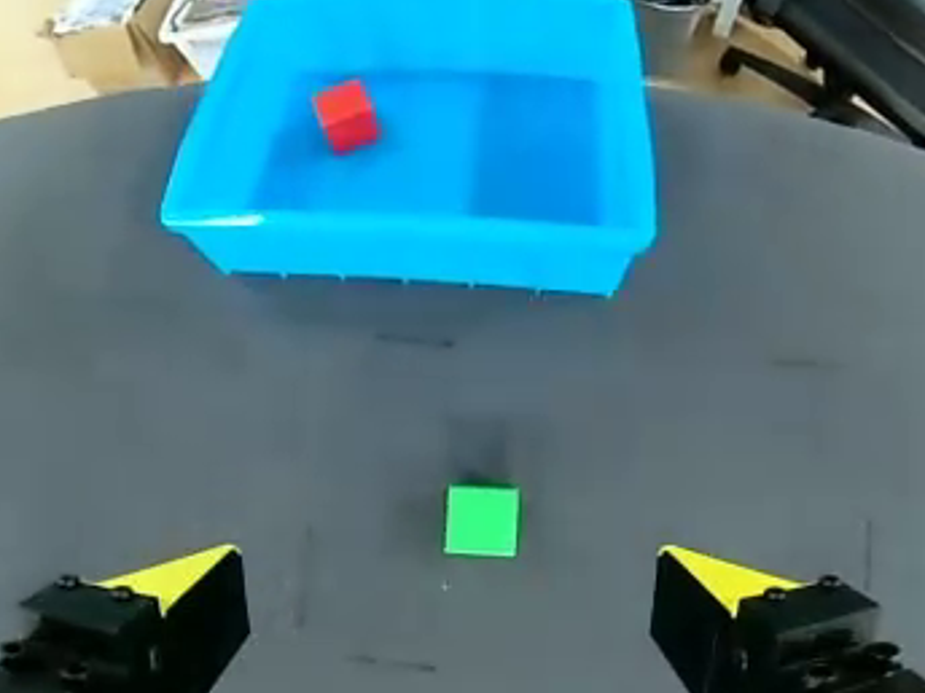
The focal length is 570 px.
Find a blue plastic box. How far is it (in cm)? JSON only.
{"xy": [509, 173], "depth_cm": 30.8}
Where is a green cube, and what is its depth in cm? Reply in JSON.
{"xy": [479, 511], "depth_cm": 23.2}
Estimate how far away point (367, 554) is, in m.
0.26
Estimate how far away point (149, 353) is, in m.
0.29
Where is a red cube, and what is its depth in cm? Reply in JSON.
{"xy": [348, 119], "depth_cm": 29.1}
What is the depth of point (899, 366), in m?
0.27
